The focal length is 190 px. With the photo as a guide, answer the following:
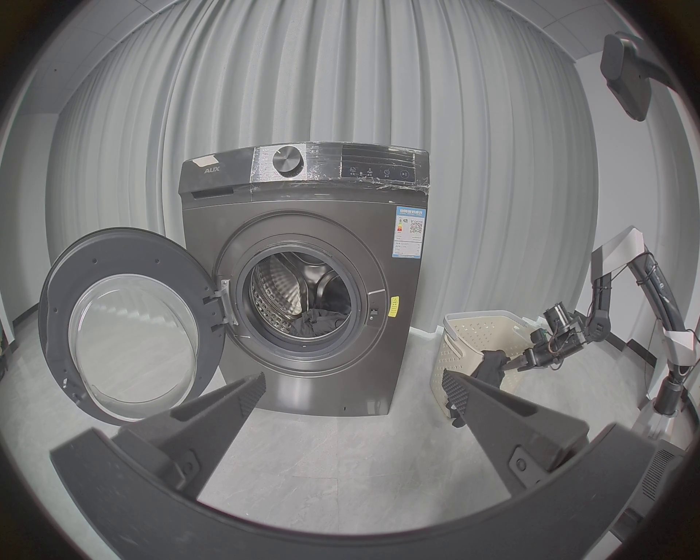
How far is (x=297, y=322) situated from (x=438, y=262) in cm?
81.8

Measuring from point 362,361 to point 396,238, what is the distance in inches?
13.78

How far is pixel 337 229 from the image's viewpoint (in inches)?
15.71

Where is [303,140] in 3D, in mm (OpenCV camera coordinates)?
(-224, -678, 785)

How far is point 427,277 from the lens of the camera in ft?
3.495

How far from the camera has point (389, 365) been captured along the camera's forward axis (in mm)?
521

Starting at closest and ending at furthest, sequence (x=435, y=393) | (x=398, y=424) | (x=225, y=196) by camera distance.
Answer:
1. (x=225, y=196)
2. (x=398, y=424)
3. (x=435, y=393)

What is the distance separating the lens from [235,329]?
19.31 inches

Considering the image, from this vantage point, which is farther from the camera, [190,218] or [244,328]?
[244,328]

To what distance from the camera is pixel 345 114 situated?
2.426ft

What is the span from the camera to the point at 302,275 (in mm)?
726

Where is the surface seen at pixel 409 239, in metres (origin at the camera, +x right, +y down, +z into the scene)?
(0.132, -0.087, 0.402)

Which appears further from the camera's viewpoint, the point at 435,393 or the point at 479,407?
the point at 435,393

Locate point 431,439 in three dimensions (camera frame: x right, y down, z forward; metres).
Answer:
(0.290, 0.575, 0.513)

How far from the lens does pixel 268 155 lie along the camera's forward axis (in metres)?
0.339

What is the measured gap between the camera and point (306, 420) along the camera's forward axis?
591 mm

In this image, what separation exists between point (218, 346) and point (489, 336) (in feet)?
3.447

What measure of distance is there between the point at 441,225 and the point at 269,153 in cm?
91.2

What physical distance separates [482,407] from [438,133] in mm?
1188

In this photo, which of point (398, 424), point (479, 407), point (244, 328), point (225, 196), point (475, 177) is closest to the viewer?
point (479, 407)

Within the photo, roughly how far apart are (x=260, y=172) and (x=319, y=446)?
80.8cm

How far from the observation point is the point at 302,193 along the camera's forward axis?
0.365 meters

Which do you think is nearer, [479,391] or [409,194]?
[479,391]
